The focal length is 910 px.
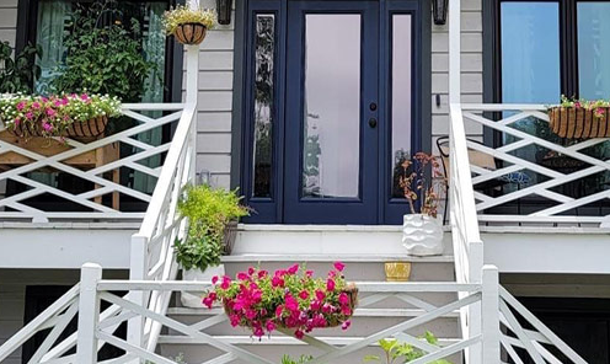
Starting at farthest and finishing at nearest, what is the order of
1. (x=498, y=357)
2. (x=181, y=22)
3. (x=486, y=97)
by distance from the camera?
(x=486, y=97) > (x=181, y=22) > (x=498, y=357)

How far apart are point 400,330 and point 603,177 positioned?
141 inches

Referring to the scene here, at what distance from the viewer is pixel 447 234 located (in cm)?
627

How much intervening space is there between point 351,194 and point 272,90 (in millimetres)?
1027

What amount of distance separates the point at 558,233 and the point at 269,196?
2.28 m

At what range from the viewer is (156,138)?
7.17 metres

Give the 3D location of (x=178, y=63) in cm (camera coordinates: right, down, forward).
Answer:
(-100, -94, 722)

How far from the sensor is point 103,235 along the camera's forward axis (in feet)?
19.3

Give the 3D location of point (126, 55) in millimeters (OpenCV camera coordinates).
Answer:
(-1350, -950, 6888)

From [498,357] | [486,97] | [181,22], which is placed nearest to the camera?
[498,357]

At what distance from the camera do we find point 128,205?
6.94 meters

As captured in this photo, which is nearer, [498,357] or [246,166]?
[498,357]

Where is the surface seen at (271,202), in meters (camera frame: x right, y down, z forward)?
(-0.26, 0.16, 6.98)

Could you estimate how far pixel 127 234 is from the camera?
19.4 ft

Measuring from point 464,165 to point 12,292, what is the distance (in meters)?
3.63

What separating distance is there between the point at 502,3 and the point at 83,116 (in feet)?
11.1

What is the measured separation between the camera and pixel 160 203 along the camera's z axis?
512 cm

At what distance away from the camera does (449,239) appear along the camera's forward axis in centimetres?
625

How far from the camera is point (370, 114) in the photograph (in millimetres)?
7096

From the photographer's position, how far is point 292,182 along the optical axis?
7040 mm

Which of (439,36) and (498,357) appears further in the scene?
(439,36)

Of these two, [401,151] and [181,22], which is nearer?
[181,22]

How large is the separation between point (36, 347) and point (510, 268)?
3.68m
